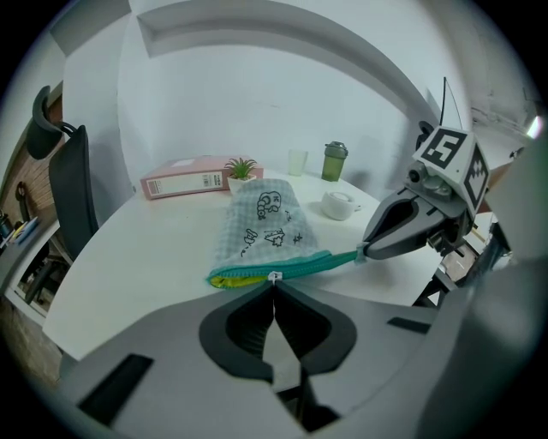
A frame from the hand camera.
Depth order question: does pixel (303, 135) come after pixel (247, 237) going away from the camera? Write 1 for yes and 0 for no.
1
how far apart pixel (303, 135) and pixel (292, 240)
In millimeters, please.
approx. 616 mm
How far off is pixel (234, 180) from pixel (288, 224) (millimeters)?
approx. 167 mm
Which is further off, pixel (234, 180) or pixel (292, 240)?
pixel (234, 180)
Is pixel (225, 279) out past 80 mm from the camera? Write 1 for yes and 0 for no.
1
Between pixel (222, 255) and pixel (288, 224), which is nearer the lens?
pixel (222, 255)
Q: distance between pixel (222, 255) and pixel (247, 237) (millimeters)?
approx. 42 mm
